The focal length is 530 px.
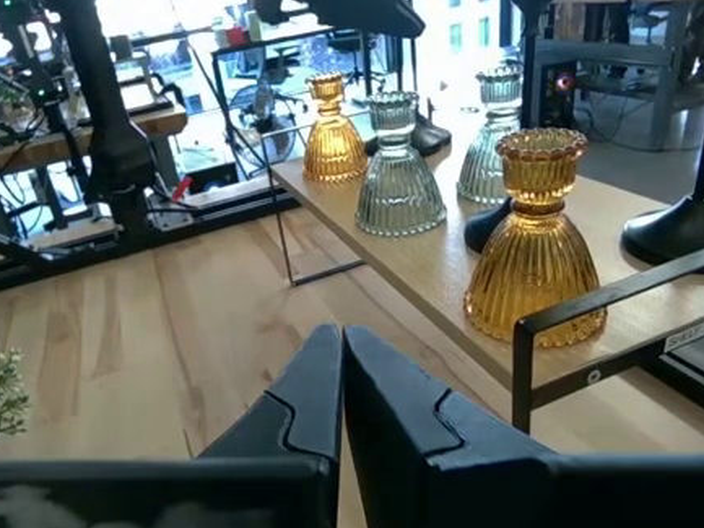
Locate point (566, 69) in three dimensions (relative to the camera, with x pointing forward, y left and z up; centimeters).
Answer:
(362.3, -139.4, 128.0)

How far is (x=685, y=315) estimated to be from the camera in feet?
0.883

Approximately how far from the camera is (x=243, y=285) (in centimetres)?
64.4

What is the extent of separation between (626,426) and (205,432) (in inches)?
12.61

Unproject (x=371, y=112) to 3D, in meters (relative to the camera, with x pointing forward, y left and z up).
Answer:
(0.377, -0.012, 0.106)

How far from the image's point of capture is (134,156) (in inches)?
27.75

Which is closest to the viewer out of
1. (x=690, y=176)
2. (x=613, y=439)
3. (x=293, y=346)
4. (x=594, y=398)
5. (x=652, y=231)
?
(x=652, y=231)

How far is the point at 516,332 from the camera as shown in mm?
225

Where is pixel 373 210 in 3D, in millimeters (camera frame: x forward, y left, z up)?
(392, -14, 39)

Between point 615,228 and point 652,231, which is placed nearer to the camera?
point 652,231

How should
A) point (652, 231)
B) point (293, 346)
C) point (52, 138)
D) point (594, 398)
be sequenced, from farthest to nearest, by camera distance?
1. point (52, 138)
2. point (293, 346)
3. point (594, 398)
4. point (652, 231)

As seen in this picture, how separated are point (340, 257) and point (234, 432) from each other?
615 millimetres

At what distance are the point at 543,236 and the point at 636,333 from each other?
6.2cm

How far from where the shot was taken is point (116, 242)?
29.53 inches

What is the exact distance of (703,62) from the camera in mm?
3343

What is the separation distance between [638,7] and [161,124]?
3046mm

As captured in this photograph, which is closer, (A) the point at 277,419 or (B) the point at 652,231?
(A) the point at 277,419

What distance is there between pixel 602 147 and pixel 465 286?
3.360 meters

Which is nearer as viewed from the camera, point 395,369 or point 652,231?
point 395,369

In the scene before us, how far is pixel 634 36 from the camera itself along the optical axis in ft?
11.300

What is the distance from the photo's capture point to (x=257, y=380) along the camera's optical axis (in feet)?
1.582

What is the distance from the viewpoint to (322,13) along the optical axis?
42.1 cm

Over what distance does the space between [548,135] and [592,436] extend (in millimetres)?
244
